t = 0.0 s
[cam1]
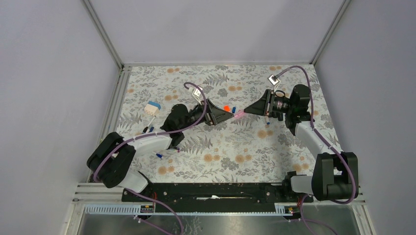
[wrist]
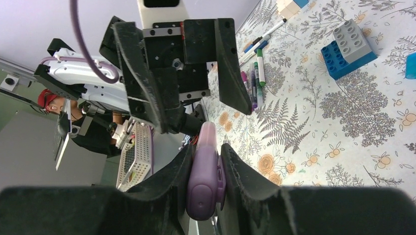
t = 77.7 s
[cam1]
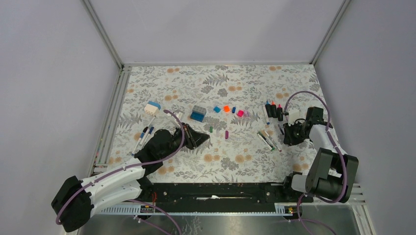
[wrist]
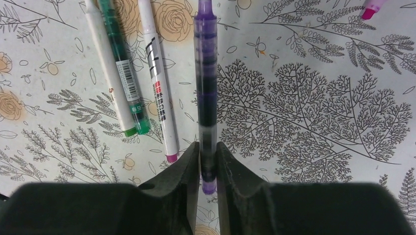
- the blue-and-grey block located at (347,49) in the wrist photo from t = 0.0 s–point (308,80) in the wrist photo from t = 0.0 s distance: 0.10 meters.
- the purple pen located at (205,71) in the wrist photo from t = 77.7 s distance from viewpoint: 0.11 meters.
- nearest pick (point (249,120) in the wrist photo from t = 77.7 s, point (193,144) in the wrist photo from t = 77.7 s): Point (193,144) in the wrist photo from t = 77.7 s.
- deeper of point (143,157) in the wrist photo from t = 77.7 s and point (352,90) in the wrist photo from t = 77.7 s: Point (143,157) in the wrist photo from t = 77.7 s.
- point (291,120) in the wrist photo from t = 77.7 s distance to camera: 0.16 meters.
